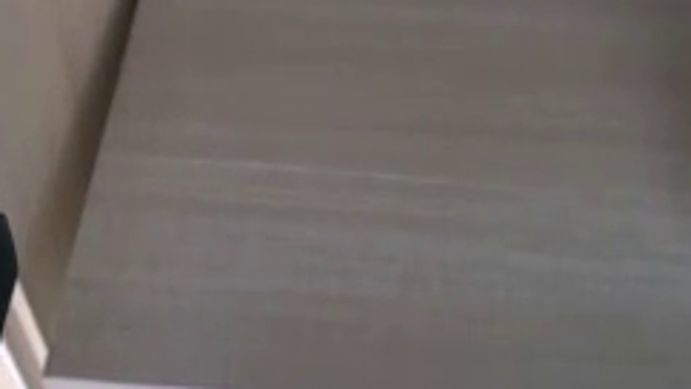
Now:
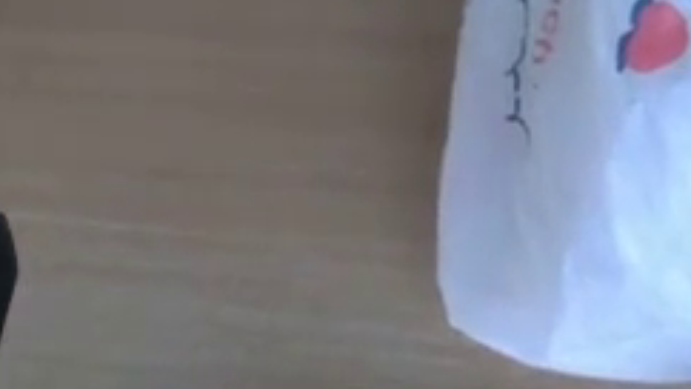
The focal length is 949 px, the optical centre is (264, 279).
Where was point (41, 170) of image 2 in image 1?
[302, 126]
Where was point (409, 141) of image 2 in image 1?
[647, 97]
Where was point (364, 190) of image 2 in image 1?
[614, 143]
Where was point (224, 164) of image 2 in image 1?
[476, 120]
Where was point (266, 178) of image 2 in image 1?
[520, 133]
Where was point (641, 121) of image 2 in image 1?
out of view
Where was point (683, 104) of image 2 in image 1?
out of view
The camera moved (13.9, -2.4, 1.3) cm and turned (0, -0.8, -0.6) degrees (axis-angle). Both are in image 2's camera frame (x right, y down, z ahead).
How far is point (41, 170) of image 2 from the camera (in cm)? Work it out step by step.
Same point in image 1: (302, 126)
Lens distortion: small
Without the rotation = (302, 126) rotated by (0, 0.8, 0.6) degrees = (317, 126)
Parallax in x = 317 − 41 = 276 px
Pixels from centre = 317 − 264 = 53 px
Depth = (focal length × move right − pixels from centre × move ahead) ÷ parallax = (949 × 13.9 − 53 × 1.3) ÷ 276 = (13191.1 − 68.9) ÷ 276 = 13122.2 ÷ 276 = 47.5 cm
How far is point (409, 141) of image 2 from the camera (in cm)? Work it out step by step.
Same point in image 1: (647, 97)
Lens distortion: small
Without the rotation = (647, 97) rotated by (0, 0.8, 0.6) degrees = (664, 100)
Parallax in x = 664 − 409 = 255 px
Pixels from centre = 664 − 264 = 400 px
Depth = (focal length × move right − pixels from centre × move ahead) ÷ parallax = (949 × 13.9 − 400 × 1.3) ÷ 255 = (13191.1 − 520) ÷ 255 = 12671.1 ÷ 255 = 49.7 cm
